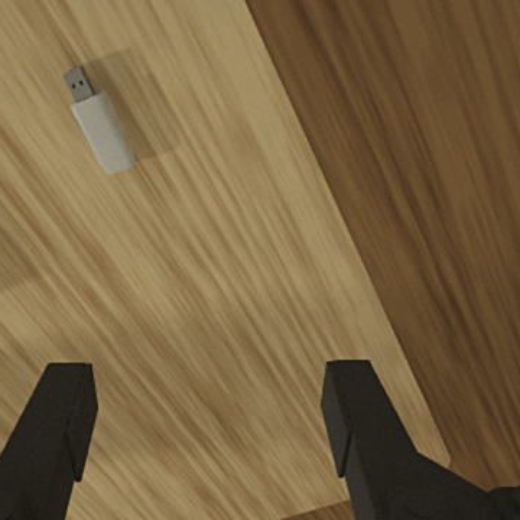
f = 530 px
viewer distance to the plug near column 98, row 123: 22.0cm
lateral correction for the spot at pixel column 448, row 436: right: 14.2cm
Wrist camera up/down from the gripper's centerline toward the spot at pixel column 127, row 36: up
